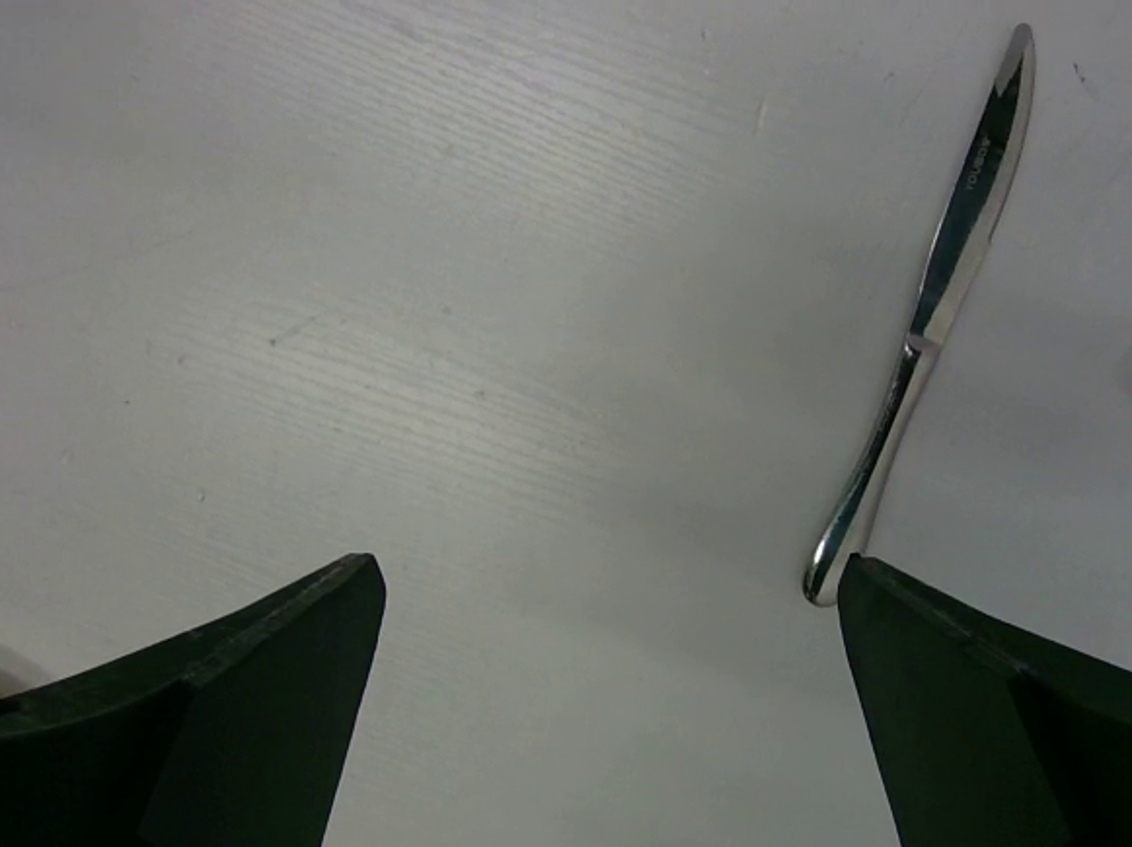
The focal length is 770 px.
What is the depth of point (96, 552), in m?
0.30
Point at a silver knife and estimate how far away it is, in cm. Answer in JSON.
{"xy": [959, 244], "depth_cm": 23.6}
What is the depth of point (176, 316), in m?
0.27
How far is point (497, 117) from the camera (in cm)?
23.7
